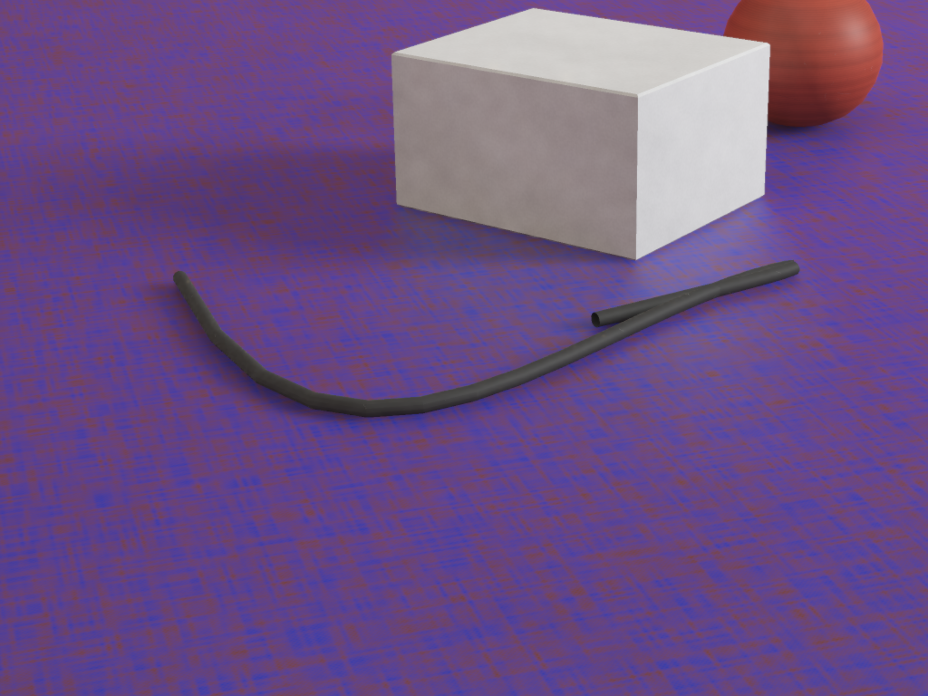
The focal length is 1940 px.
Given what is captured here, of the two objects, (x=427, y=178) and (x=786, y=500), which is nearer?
(x=786, y=500)

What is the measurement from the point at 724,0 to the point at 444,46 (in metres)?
0.340

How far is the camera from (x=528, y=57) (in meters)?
0.644

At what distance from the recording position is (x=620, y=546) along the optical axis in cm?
44.4

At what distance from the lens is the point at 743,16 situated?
0.736 meters

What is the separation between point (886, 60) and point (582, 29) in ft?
0.727

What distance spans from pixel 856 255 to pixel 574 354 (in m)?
0.127

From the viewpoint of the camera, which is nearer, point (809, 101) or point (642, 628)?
point (642, 628)

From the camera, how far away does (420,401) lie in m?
0.512

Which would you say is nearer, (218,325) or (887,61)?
(218,325)

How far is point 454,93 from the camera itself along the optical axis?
2.109ft

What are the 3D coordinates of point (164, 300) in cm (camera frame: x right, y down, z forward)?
(-9.2, -1.5, 59.6)

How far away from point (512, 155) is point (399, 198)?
2.16 inches

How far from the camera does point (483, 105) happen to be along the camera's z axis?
0.637m

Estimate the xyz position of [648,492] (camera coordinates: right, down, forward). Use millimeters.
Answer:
(44, 35, 469)

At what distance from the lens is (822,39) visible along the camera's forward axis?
28.35 inches

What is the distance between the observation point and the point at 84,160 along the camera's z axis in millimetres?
734
